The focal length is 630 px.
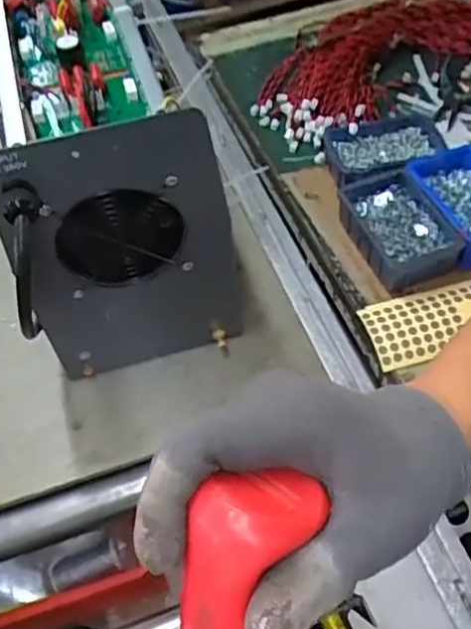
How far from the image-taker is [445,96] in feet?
3.128

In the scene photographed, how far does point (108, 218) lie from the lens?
1.787ft

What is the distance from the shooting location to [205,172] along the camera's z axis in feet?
1.752

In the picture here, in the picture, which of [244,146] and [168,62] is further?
[168,62]

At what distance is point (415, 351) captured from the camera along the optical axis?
665 mm

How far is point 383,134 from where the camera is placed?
85.8 cm

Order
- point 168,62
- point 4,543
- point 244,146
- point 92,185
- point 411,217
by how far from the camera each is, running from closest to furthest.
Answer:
point 92,185 → point 4,543 → point 411,217 → point 244,146 → point 168,62

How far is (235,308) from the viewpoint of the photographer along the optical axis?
0.717 m

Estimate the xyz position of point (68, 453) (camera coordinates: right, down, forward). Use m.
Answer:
(-0.173, 0.144, 0.652)

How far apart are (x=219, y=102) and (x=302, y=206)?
28.6 cm

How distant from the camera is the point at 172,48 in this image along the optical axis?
1096 millimetres

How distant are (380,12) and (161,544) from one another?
1.126 m

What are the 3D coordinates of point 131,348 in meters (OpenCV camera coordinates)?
(-0.113, 0.037, 0.693)

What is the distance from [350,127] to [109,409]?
1.567 feet

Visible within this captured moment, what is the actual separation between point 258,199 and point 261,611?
71.3cm

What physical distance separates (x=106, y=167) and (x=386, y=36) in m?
0.757

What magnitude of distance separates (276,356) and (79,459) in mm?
235

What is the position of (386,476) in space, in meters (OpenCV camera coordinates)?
(0.052, 0.056, 0.217)

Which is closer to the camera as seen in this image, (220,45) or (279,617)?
(279,617)

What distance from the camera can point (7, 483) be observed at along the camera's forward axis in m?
0.645

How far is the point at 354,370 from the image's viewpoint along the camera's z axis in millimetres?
689

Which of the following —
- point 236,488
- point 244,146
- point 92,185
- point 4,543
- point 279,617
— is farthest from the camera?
point 244,146
